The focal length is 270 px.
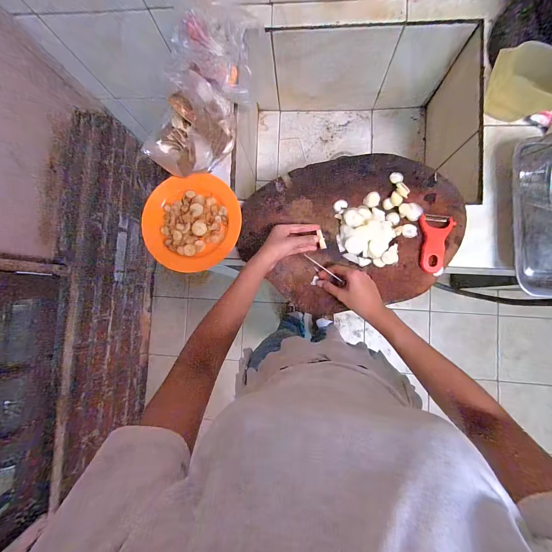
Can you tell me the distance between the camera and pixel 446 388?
39.1 cm

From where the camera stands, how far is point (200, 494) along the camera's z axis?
184 millimetres

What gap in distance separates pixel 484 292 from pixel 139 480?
4.711 ft

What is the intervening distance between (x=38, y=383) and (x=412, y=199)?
1154 mm

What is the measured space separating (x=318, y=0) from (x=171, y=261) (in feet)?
2.160

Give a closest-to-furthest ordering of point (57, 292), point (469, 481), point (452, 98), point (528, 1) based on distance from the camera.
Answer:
point (469, 481), point (528, 1), point (452, 98), point (57, 292)

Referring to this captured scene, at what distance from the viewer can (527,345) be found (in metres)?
1.210

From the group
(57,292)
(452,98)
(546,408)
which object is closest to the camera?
(452,98)

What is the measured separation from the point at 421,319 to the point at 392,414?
1193 mm

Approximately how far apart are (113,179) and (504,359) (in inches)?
73.49

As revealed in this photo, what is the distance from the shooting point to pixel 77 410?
0.928 m

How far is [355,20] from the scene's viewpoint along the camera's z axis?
60.8cm

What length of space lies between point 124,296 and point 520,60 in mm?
1352

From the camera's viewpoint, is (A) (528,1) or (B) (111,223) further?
(B) (111,223)

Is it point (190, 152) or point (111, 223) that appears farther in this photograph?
point (111, 223)

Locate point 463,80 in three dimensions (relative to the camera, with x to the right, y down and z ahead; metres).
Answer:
(0.460, -0.479, 0.672)

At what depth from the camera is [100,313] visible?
1026mm

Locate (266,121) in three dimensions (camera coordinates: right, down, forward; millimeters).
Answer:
(-29, -495, 878)

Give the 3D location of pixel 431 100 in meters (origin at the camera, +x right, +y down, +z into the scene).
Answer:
(0.449, -0.508, 0.790)

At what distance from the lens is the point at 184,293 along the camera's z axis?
138.0cm

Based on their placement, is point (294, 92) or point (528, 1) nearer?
point (528, 1)

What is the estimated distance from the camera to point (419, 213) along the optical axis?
53.6cm

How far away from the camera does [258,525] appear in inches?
6.35
